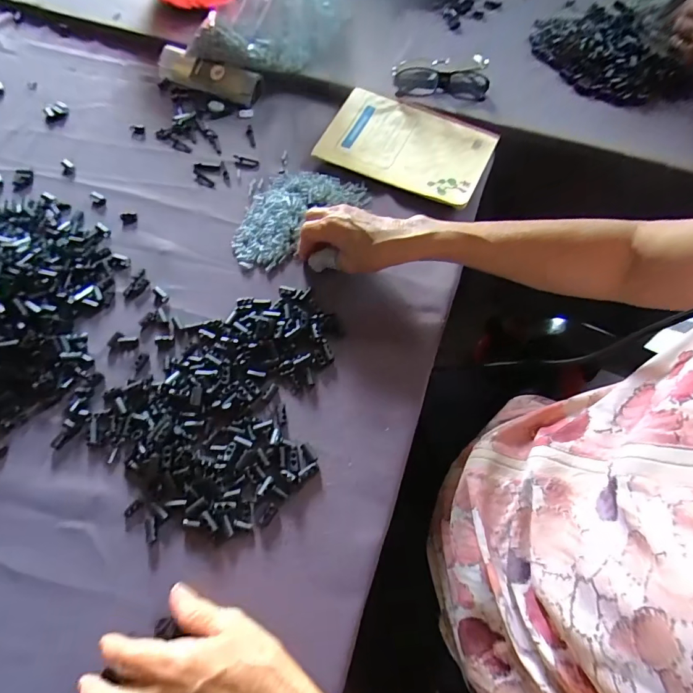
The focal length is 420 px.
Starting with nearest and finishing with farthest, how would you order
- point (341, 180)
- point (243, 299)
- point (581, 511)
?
point (581, 511), point (243, 299), point (341, 180)

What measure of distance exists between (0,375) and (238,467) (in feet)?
0.794

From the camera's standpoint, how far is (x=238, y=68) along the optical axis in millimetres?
600

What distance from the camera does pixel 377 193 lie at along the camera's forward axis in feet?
1.719

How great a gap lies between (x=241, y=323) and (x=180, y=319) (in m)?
0.064

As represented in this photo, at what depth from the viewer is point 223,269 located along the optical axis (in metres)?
0.473

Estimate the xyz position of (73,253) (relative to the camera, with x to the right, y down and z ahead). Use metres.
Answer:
(-0.302, -0.103, 0.464)

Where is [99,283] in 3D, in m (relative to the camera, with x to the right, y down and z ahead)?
(-0.269, -0.069, 0.457)

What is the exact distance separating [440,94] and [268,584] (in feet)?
2.060

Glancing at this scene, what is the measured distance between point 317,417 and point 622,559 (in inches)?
9.81

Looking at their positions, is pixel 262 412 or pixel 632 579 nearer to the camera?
pixel 632 579

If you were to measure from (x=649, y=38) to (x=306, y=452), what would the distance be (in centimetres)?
87.0

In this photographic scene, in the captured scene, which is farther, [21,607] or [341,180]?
[341,180]

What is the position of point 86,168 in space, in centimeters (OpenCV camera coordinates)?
(-33.6, -23.0, 54.3)

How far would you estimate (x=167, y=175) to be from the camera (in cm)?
54.3

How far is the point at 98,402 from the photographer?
39.8cm

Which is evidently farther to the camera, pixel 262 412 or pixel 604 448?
pixel 262 412

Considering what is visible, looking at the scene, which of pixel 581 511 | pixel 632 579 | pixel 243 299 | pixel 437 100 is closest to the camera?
pixel 632 579

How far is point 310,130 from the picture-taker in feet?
1.985

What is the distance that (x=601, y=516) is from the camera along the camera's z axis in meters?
0.270

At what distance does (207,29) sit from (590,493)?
2.380ft

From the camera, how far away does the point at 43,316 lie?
41.5 cm

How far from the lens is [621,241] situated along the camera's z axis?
0.377 metres
